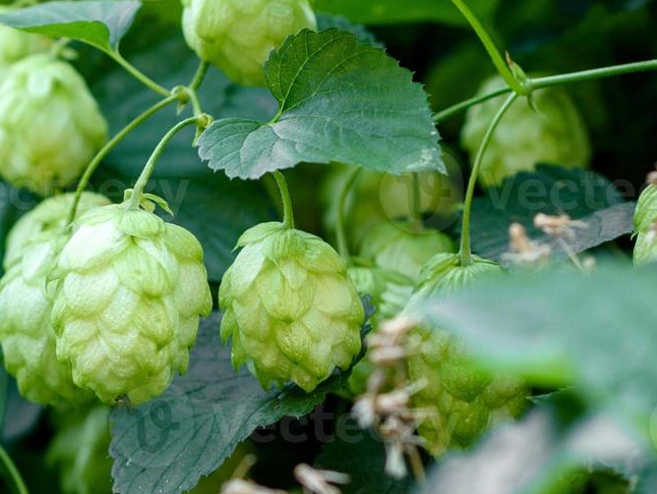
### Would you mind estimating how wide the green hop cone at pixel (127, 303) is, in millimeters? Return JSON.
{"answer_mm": 30}

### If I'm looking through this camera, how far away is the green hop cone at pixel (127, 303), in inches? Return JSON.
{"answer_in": 15.3}

